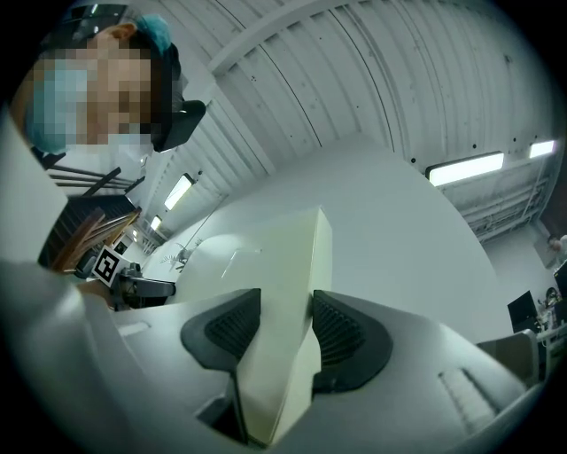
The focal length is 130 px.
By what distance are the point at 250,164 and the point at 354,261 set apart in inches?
66.72

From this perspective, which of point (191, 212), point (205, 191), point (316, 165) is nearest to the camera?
point (316, 165)

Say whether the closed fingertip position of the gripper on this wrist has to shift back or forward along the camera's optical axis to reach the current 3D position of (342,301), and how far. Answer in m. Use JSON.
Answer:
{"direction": "back", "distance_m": 0.036}

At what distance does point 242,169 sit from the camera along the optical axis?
1684 mm

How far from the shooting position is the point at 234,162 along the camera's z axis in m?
1.629

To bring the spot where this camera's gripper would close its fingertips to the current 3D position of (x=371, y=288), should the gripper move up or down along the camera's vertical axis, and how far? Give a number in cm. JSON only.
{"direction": "down", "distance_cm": 8.6}

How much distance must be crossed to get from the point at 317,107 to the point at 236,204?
1.251 m

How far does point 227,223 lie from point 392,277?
3.642 feet

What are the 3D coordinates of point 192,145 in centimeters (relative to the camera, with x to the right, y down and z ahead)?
(-135.7, -114.1, 152.4)

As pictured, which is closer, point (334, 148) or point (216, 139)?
point (334, 148)

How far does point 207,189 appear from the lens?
6.615ft

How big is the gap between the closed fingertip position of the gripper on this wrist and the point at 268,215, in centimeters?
67.4

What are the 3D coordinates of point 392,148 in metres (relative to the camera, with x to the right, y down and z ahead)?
(1.110, -0.809, 1.081)

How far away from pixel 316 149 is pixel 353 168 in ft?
2.732

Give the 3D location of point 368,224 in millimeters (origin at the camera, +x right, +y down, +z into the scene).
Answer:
(246, -1, 369)

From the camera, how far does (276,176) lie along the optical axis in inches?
49.03

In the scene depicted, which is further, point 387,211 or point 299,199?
point 299,199

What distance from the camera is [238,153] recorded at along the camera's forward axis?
153.4cm

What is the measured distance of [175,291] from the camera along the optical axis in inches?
7.73

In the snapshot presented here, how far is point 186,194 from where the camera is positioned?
7.233 ft

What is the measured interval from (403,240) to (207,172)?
2298mm

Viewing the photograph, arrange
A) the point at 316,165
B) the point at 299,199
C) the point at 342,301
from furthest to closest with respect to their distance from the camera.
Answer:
1. the point at 316,165
2. the point at 299,199
3. the point at 342,301

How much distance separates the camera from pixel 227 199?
179.9 cm

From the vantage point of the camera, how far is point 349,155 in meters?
0.784

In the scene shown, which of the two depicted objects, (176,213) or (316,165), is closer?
(316,165)

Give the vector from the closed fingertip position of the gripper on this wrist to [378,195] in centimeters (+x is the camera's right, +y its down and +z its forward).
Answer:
(33.9, -16.0, 31.7)

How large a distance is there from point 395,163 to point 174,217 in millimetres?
4157
